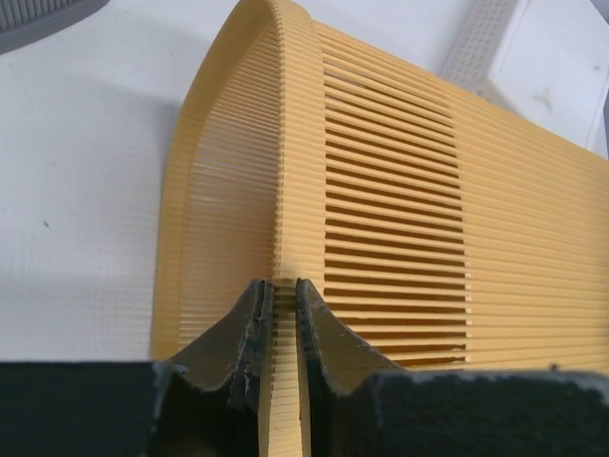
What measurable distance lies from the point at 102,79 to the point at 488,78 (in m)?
0.389

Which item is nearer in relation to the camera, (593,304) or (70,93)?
(593,304)

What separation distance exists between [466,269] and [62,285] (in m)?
0.286

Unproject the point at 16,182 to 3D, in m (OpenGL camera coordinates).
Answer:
(-0.216, 0.034, -0.317)

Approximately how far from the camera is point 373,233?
0.547ft

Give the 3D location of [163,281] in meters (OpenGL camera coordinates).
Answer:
(-0.110, -0.043, -0.335)

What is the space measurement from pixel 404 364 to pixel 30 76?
350mm

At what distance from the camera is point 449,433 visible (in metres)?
0.031

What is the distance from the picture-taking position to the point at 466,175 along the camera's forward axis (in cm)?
20.5

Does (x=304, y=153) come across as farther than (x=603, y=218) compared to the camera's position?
No

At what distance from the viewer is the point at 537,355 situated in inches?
8.25

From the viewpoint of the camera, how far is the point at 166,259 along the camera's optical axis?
33.9 cm

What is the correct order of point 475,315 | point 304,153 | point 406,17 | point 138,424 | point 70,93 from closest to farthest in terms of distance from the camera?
point 138,424
point 304,153
point 475,315
point 70,93
point 406,17

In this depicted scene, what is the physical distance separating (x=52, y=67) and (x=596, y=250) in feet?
1.345

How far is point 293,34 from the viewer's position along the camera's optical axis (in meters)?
0.174

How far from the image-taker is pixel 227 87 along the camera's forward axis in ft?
0.880

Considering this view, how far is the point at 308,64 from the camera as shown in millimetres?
171
